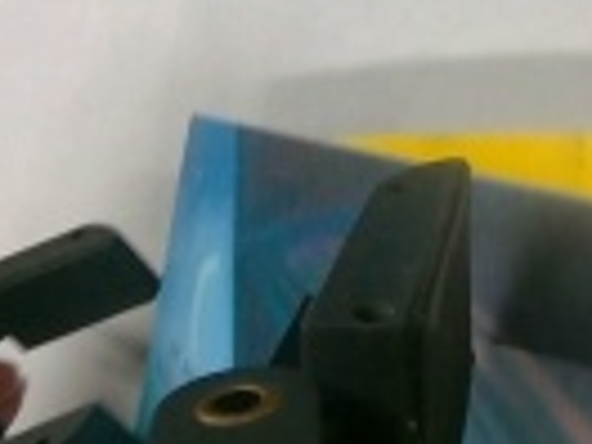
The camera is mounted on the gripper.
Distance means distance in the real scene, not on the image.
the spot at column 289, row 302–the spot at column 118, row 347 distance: 15 cm.
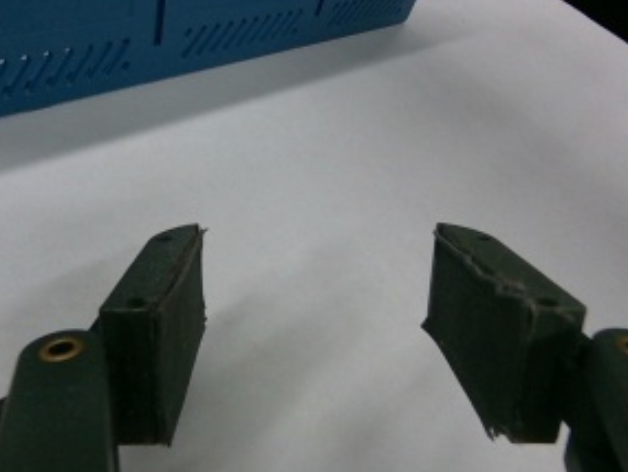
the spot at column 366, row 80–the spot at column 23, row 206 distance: 16 cm.
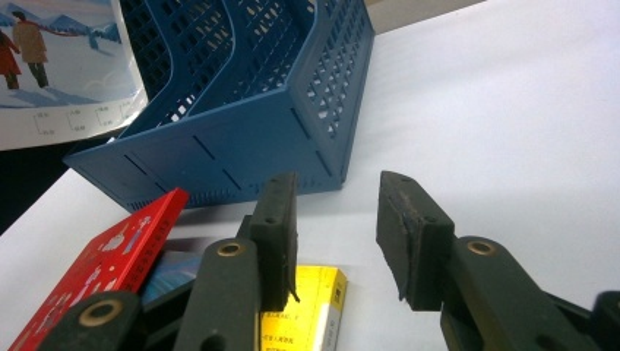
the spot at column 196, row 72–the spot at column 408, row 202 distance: 33 cm.
